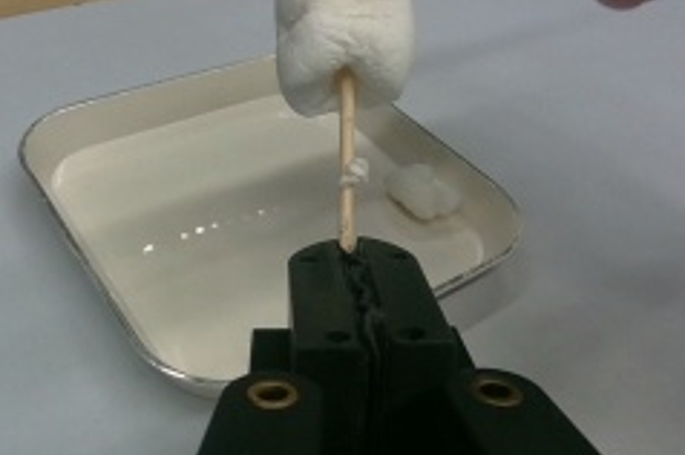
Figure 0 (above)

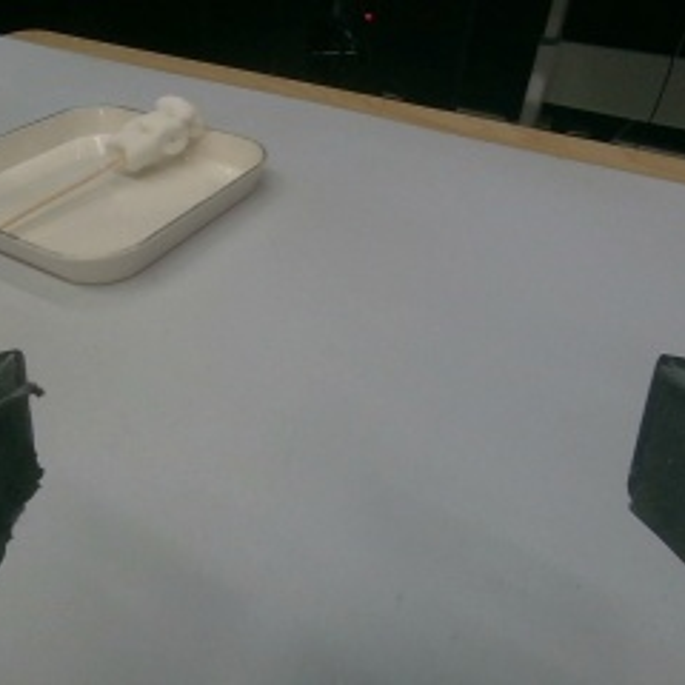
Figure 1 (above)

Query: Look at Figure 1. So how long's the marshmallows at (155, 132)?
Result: Somewhere around 59 millimeters.
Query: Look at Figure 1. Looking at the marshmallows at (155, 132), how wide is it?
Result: It measures about 29 millimeters.
